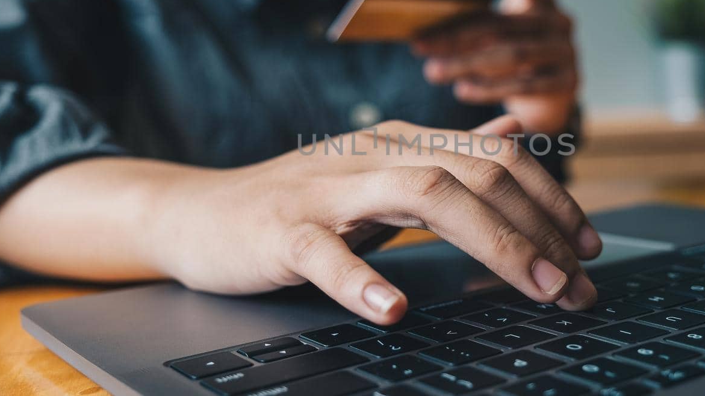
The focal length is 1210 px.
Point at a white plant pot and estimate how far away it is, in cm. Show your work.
Position in the image: (686, 80)
Edge pixels: (684, 43), (687, 121)
Size in pixels = √((687 - 684)² + (121 - 43)²) = 78 px
Actual size ≈ 8.1 cm
Depth = focal length × actual size / size in pixels = 1210 × 8.1 / 78 = 125.7 cm
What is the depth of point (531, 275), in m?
0.369
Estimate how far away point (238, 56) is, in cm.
64.5
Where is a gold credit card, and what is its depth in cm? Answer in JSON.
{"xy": [406, 4], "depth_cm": 54.3}
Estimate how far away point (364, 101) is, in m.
0.675
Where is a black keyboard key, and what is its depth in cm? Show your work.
Position in the image: (577, 347)
Edge pixels: (535, 347), (617, 347)
Size in pixels = 617 - 535 = 82 px
Actual size ≈ 2.3 cm
Depth = focal length × actual size / size in pixels = 1210 × 2.3 / 82 = 33.9 cm
